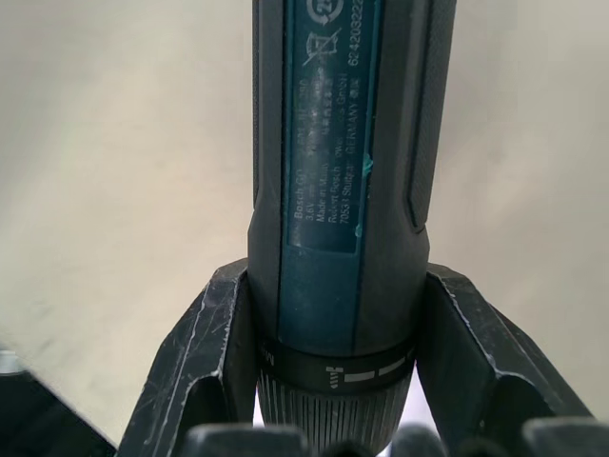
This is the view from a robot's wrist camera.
* **nearer to lens (the spot at <286, 315> / the spot at <68, 386>):** The spot at <286, 315>
* **the spot at <420, 219> z distance from camera:** 6.6 centimeters
* **camera range to the spot at <322, 366>:** 7.1 centimeters
